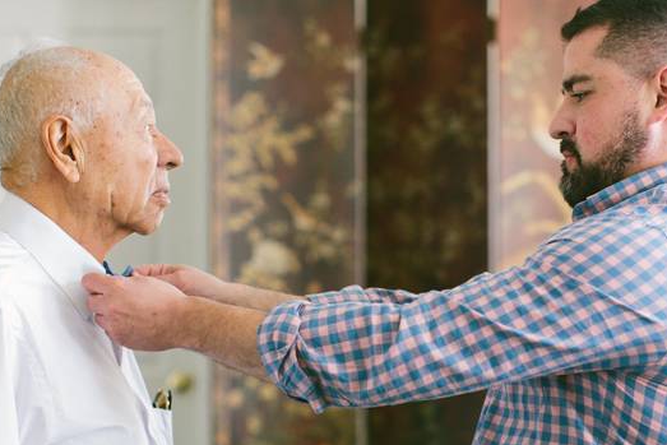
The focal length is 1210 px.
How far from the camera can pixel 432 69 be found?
339 centimetres

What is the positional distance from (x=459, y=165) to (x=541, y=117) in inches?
10.1

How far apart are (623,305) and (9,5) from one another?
300cm

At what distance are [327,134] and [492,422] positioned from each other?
226 centimetres

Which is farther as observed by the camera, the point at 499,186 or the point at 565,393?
the point at 499,186

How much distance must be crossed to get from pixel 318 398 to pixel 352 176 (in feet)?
7.61

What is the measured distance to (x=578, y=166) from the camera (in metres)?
1.41

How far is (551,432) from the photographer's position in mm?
1278

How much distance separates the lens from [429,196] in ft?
11.1

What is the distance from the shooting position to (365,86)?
11.7 feet

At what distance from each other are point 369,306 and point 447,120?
215 cm

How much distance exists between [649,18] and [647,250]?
0.31 m

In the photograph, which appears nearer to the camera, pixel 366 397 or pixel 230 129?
pixel 366 397

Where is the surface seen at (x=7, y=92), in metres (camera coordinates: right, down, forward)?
(-0.39, -0.16, 1.50)

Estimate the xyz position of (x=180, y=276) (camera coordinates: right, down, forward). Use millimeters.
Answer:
(-205, 72, 1646)

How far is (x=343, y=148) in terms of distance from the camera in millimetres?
3565

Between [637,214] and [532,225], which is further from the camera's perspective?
[532,225]

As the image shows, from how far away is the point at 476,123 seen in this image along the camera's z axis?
3.29 m

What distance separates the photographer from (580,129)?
1404 millimetres

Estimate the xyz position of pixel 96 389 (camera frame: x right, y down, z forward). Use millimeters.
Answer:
(-278, 196, 1440)

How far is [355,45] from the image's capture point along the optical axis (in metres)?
3.56
